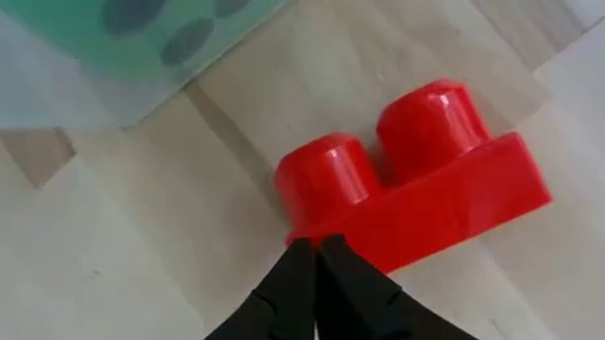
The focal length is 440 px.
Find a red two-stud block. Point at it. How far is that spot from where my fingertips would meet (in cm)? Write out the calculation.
Where the fingertips would meet: at (312, 253), depth ≈ 11.0 cm
Red two-stud block: at (466, 181), depth ≈ 10.8 cm
Ahead = object depth − fingertip depth = 10.8 − 11.0 = -0.2 cm
Right of the fingertips ≈ 3.8 cm
Down from the fingertips ≈ -1.8 cm
Distance = √(ahead² + right² + down²) = √((-0.2)² + 3.8² + (-1.8)²) = 4.2 cm
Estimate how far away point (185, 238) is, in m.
0.150
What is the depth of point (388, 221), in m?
0.113
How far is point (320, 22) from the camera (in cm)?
14.1
